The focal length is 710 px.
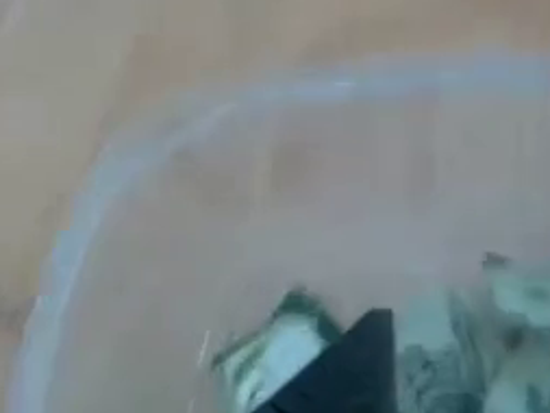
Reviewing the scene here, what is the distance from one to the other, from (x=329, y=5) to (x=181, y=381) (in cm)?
12.6

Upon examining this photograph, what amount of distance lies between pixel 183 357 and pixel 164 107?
80 millimetres

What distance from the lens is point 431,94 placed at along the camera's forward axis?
19.0 cm

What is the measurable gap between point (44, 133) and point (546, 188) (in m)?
0.14

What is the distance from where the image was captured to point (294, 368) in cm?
14.5

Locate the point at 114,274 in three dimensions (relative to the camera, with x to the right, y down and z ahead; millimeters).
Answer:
(-39, 17, 186)

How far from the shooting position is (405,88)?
0.639 ft

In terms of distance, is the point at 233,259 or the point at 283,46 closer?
the point at 233,259

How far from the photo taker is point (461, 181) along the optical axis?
0.560 feet

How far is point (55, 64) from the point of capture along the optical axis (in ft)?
0.78

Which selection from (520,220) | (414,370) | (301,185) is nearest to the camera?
(414,370)

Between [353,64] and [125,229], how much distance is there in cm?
7.9

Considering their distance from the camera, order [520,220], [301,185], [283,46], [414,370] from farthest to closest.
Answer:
[283,46], [301,185], [520,220], [414,370]

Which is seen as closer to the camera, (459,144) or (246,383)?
(246,383)

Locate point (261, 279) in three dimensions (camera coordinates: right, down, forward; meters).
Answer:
(-0.002, 0.017, 0.170)

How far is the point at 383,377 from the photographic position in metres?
0.08

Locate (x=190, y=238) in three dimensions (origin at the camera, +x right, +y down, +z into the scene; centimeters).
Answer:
(-2.0, 0.8, 18.4)

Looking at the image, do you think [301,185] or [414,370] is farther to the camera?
[301,185]

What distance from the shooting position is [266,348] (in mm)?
151

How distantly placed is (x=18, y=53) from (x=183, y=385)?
0.440ft

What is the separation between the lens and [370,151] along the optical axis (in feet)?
0.60

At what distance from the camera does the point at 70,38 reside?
24.3 cm

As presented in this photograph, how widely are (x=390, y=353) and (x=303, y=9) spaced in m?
0.16
